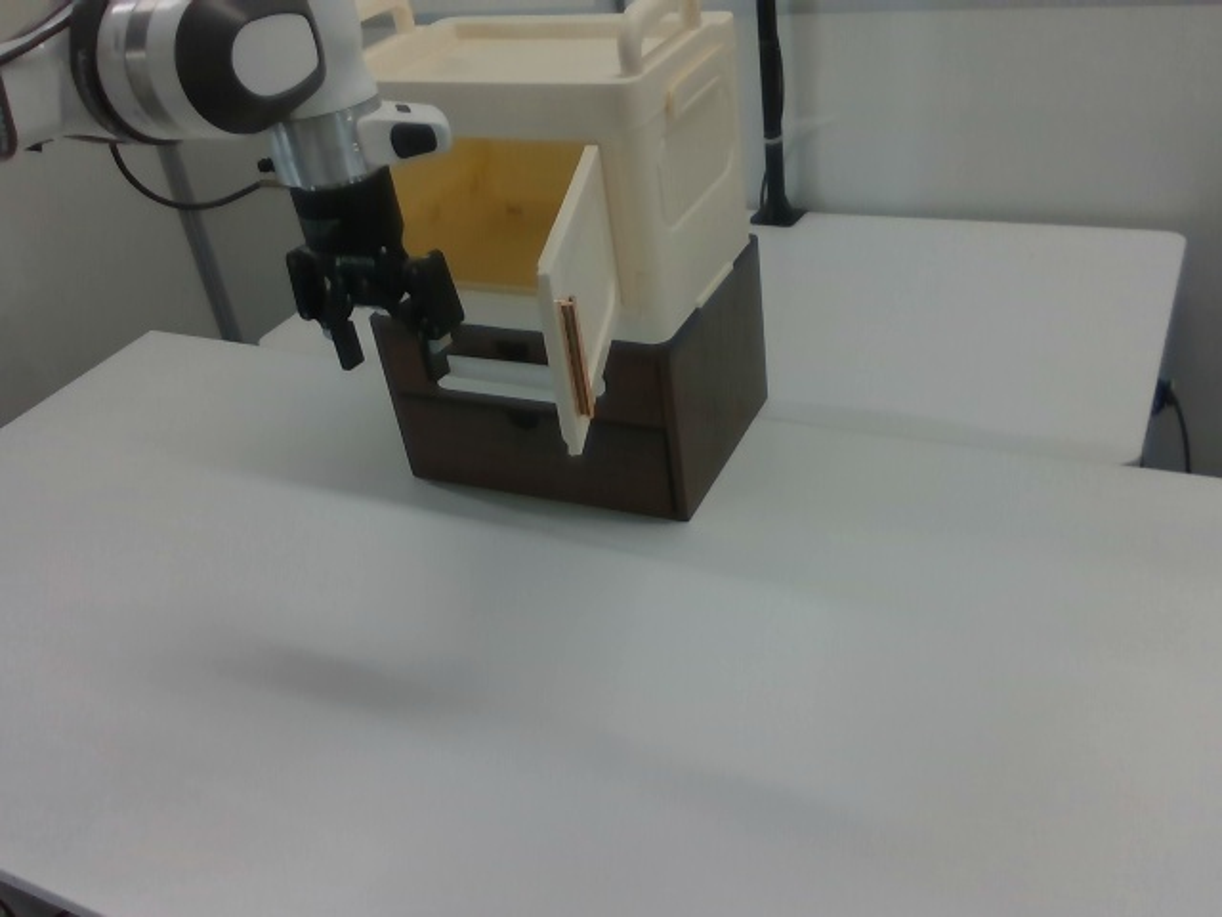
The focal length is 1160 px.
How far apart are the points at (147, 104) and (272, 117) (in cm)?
7.4
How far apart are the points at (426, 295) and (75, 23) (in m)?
0.285
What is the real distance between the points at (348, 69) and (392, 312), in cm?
17.8
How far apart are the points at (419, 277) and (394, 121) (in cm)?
11.2
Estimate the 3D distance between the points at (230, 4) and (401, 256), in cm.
22.8
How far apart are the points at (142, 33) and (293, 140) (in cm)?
12.6
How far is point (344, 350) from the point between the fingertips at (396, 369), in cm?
4.8
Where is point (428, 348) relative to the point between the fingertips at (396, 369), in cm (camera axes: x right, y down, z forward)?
3.3, -1.3, -4.4
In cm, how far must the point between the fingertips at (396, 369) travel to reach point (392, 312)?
7.1
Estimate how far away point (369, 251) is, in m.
0.867
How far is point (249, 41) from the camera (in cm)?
70.8
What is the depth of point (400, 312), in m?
0.880
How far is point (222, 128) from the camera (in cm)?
72.6
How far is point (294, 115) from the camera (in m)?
0.810
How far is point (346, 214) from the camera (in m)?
0.840
